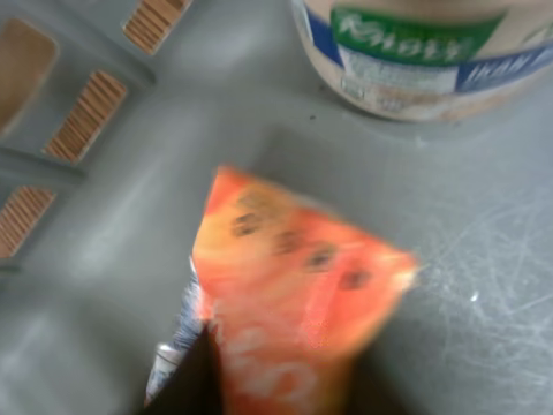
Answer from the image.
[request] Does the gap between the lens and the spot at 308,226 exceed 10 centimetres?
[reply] Nope
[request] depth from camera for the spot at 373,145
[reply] 10.6 centimetres
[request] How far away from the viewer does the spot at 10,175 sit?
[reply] 9.4 centimetres
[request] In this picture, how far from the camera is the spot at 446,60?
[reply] 6.5 centimetres
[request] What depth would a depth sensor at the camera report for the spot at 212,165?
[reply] 11.6 centimetres
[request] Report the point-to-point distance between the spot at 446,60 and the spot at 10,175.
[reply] 10.4 centimetres
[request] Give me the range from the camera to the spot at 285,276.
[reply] 7.4 centimetres
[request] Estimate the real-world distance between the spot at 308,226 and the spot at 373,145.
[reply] 4.0 centimetres
